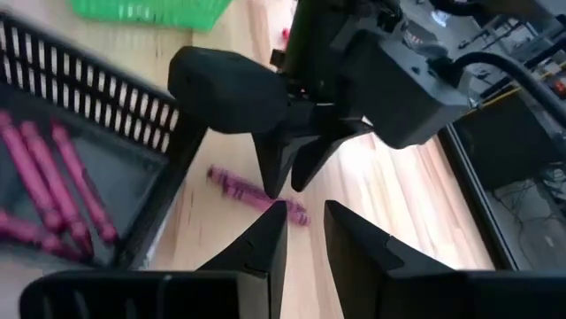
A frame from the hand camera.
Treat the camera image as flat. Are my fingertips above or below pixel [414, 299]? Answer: above
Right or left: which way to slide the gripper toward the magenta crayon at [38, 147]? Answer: left
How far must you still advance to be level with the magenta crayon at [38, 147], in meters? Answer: 0.069 meters
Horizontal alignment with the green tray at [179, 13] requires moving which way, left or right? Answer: left
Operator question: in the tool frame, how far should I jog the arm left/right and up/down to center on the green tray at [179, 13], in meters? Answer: left 0.112 meters and up 0.094 meters
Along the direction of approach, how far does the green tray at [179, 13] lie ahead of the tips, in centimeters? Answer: 21.5 centimeters
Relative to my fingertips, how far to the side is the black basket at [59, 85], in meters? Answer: left 0.156 meters
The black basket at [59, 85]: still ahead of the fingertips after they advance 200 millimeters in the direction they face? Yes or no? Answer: no
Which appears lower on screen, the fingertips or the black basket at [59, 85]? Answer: the fingertips
